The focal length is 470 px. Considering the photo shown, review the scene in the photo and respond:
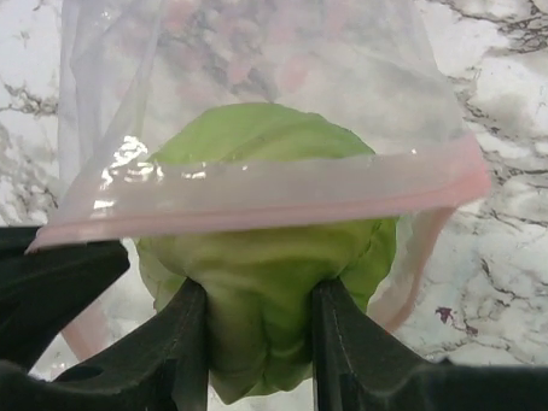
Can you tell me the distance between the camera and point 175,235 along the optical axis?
128 mm

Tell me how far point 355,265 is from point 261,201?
38 mm

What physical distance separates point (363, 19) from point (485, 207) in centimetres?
14.9

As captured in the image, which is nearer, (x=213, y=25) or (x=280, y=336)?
(x=280, y=336)

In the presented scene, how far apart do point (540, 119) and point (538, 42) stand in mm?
44

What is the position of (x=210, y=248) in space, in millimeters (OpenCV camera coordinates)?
(-16, 11, 121)

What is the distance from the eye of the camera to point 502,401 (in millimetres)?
34

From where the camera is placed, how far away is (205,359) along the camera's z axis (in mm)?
119

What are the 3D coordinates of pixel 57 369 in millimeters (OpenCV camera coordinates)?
(-180, 137, 393)

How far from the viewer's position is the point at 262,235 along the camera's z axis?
0.12 meters

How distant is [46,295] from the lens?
0.12 metres

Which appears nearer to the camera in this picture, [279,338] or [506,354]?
[279,338]

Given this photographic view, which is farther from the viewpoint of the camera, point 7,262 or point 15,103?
point 15,103

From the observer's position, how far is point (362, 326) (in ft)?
0.32

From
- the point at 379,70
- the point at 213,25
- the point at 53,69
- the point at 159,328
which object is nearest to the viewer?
the point at 159,328

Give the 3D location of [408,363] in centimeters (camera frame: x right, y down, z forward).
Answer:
(2.2, 2.6, 7.6)

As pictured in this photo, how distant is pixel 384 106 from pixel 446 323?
138 mm

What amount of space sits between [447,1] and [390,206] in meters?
0.23

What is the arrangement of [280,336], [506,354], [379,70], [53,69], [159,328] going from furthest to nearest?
[53,69] > [379,70] > [506,354] > [280,336] > [159,328]

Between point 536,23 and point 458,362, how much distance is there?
0.638 ft

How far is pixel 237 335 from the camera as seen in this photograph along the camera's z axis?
123mm

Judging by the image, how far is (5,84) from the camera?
0.45m

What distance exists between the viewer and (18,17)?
0.45m
